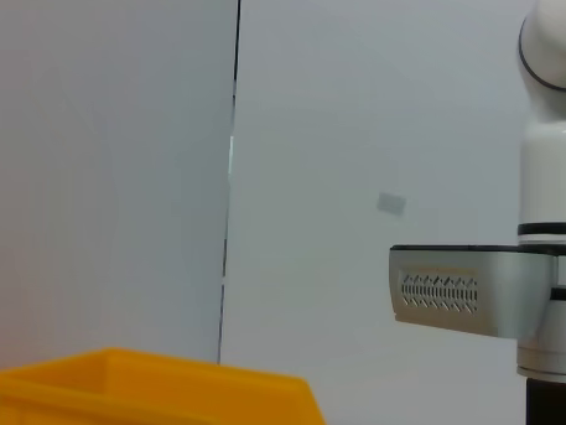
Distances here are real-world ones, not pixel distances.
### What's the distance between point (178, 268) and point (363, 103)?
Approximately 276 mm

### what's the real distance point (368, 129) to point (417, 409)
Approximately 313 mm

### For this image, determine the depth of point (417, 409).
Approximately 827 mm

